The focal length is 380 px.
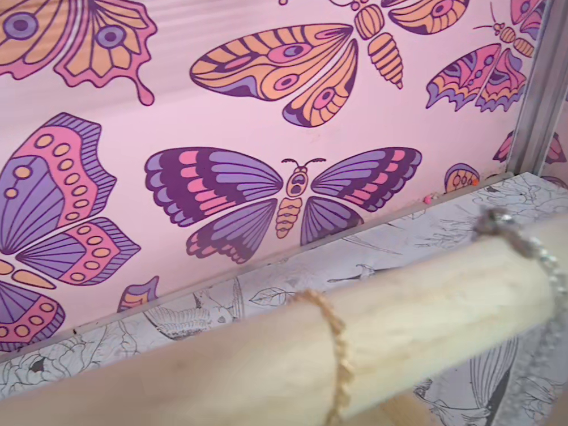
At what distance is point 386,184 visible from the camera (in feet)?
1.81

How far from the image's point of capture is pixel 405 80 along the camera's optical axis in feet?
1.60

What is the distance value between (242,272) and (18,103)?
29.2cm

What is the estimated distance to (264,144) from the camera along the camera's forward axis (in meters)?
0.43

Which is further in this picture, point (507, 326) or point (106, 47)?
point (106, 47)

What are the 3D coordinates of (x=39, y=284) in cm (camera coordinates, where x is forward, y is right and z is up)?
(36.6, -25.2, -6.9)

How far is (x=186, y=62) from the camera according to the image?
0.35m

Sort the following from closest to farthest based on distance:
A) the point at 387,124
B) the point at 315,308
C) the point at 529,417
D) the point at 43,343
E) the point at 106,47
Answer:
the point at 315,308
the point at 106,47
the point at 529,417
the point at 43,343
the point at 387,124

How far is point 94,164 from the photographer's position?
34.3cm

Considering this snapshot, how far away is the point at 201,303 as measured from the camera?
16.43 inches

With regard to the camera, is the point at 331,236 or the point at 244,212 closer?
the point at 244,212

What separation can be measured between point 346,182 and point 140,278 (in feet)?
0.93

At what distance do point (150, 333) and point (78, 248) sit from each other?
0.363ft

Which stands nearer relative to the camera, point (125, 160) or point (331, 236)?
point (125, 160)

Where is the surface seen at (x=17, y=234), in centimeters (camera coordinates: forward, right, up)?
(33.4, -25.5, -2.0)

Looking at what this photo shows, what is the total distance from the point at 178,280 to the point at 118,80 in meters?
0.23

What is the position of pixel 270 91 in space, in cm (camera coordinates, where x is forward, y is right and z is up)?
(40.4, -1.7, 12.3)

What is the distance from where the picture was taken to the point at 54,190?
335mm

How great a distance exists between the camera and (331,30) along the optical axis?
40.7 cm

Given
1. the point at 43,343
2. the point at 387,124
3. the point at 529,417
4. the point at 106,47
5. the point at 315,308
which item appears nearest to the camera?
the point at 315,308

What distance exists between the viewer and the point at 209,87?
1.207 ft

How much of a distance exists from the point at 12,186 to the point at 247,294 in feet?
0.84

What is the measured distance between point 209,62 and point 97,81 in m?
0.11
